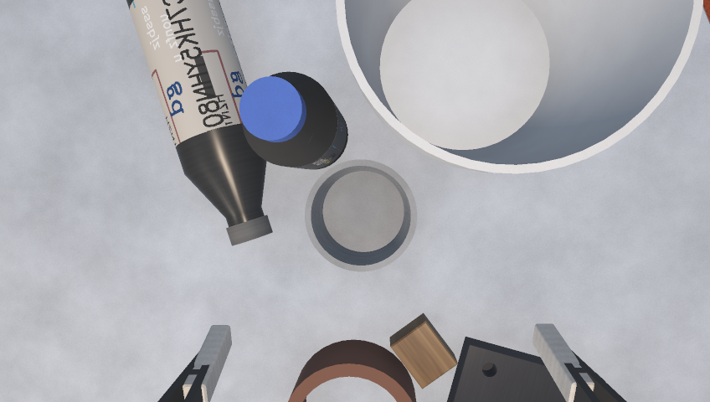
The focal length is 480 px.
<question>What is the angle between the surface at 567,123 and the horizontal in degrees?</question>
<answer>83°</answer>
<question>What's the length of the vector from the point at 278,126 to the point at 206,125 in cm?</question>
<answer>10.2 cm</answer>
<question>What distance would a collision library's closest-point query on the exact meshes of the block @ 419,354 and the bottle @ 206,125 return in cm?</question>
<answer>11.8 cm</answer>
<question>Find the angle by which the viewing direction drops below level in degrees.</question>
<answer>86°</answer>
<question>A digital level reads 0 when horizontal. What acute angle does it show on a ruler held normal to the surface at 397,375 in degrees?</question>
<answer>0°</answer>
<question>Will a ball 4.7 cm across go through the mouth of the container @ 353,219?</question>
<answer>yes</answer>
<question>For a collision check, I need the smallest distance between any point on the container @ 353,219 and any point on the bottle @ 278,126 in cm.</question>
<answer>0.5 cm</answer>
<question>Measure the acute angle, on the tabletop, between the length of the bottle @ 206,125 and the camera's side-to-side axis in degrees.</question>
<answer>72°</answer>
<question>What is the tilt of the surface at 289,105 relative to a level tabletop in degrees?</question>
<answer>0°</answer>
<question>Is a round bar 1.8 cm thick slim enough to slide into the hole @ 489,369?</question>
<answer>no</answer>
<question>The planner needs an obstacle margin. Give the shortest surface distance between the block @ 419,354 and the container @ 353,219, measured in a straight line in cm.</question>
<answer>5.3 cm</answer>
